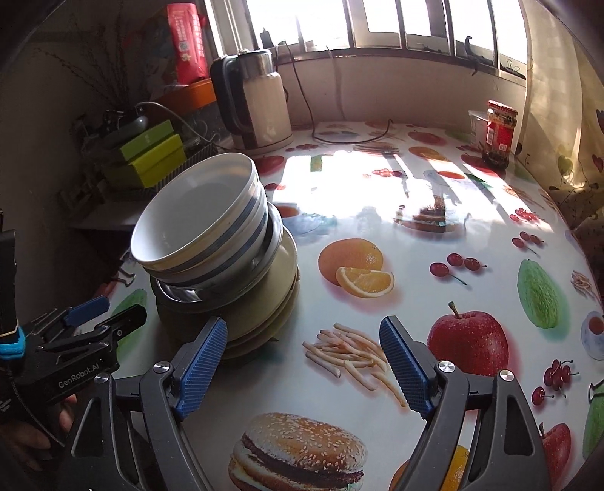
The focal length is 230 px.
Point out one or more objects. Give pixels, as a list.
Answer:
- red-lidded jar (498, 132)

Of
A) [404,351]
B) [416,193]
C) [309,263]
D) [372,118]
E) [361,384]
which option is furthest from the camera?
[372,118]

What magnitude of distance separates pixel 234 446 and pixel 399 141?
569mm

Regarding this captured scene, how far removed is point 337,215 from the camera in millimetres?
282

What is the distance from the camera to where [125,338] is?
0.206m

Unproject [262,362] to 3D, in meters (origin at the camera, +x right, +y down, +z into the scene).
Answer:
(-0.032, 0.086, 0.174)

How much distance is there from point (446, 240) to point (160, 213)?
28.8 cm

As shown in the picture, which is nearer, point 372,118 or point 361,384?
point 361,384

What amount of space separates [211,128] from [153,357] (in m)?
0.649

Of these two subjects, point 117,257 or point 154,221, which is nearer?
point 154,221

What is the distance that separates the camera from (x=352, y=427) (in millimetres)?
127

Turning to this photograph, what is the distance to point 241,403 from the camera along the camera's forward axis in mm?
150

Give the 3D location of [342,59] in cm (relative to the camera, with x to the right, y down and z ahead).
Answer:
(10.9, -53.4, 45.4)

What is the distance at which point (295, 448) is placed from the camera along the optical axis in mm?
121

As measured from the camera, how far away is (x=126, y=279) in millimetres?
276

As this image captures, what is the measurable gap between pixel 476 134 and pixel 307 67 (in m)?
0.478

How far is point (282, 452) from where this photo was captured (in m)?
0.120

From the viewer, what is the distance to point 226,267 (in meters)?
0.141
